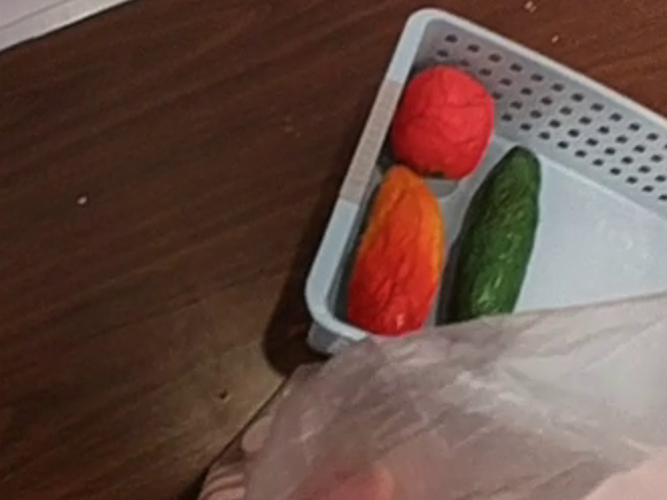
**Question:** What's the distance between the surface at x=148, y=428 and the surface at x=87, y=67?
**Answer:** 0.245 metres

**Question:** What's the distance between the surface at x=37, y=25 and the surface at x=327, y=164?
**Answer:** 0.233 metres

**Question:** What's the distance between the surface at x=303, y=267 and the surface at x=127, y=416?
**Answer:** 0.136 metres

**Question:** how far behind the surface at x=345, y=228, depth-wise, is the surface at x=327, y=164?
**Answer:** 0.107 metres

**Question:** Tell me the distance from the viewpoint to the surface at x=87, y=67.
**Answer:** 0.430 metres

